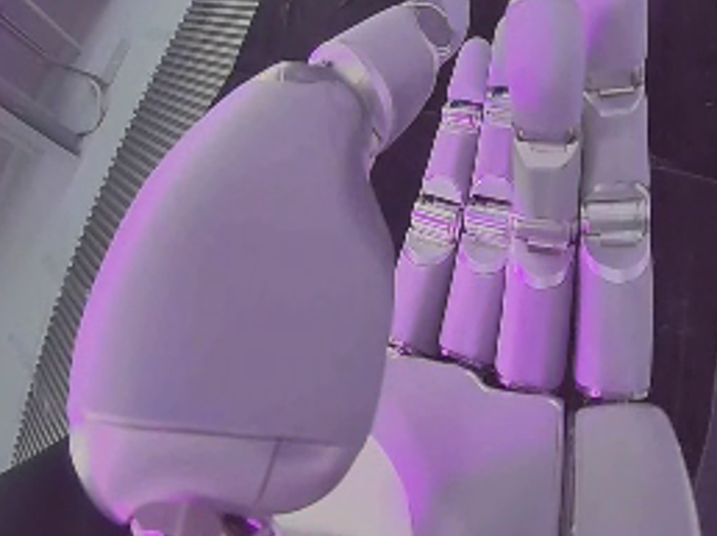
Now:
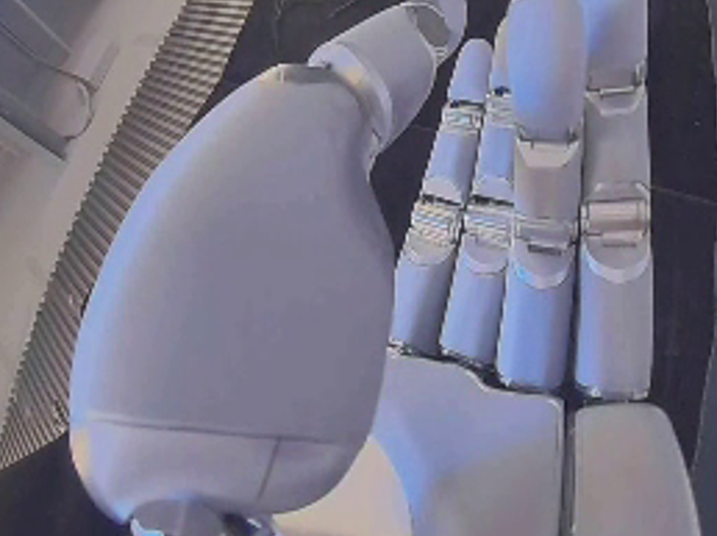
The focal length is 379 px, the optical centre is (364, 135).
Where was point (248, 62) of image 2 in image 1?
[260, 53]
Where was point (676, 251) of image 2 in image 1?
[687, 232]
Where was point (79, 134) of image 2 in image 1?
[92, 130]
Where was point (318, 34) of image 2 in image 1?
[325, 27]
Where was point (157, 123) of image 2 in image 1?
[170, 117]
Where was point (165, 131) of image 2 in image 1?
[177, 125]
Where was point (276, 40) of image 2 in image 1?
[286, 31]
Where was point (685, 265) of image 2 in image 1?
[696, 246]
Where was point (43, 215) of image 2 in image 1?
[58, 211]
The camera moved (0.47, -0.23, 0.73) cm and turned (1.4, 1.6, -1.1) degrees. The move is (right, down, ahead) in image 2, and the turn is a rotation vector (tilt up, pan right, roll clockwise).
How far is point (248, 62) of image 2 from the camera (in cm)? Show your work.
In image 1: (260, 53)
Lens distortion: too large to triangulate
Estimated depth: about 107.0 cm
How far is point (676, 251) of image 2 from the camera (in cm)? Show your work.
In image 1: (687, 232)
Lens distortion: too large to triangulate
Estimated depth: about 53.6 cm
